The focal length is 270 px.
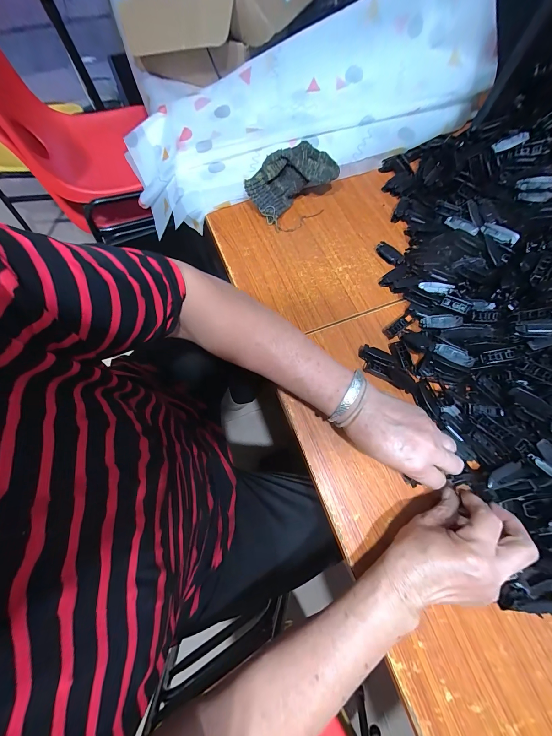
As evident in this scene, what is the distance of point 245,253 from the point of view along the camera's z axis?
444 mm

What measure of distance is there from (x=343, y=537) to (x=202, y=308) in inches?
11.98

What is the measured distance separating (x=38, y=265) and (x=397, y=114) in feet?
2.035

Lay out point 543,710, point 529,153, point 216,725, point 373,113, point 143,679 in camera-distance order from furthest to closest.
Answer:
point 373,113, point 529,153, point 543,710, point 216,725, point 143,679

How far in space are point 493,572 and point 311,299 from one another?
1.188ft

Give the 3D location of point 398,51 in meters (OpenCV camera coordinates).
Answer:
(0.212, -0.546, 0.467)

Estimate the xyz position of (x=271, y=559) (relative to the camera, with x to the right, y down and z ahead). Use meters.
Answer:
(-0.006, 0.275, 0.389)

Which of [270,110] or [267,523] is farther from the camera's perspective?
[270,110]

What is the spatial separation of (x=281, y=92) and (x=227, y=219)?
25.5 centimetres

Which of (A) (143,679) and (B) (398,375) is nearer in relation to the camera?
(A) (143,679)

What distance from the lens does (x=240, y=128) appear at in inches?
19.60

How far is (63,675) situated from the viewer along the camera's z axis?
157 millimetres

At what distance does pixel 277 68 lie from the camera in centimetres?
48.6

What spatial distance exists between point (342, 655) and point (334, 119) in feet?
2.424

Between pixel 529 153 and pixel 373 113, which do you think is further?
pixel 373 113

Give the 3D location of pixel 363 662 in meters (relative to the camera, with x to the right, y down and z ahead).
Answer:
(0.078, 0.262, 0.241)

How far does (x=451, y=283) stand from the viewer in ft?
1.295

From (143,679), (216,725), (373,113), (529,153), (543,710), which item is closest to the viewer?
(143,679)

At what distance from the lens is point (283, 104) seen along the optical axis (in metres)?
0.486

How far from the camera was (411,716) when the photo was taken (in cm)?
26.9

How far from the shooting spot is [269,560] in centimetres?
38.8

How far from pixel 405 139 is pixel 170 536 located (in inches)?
27.52

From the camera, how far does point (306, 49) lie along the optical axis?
46.4 cm
